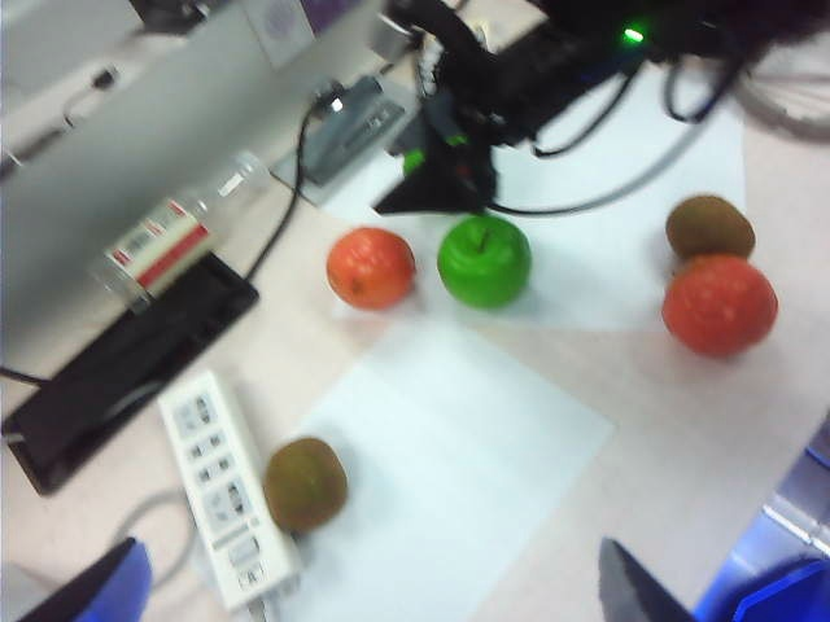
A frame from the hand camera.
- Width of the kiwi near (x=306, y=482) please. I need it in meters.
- ~0.061 m.
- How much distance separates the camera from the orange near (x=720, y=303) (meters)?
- ~0.414 m.
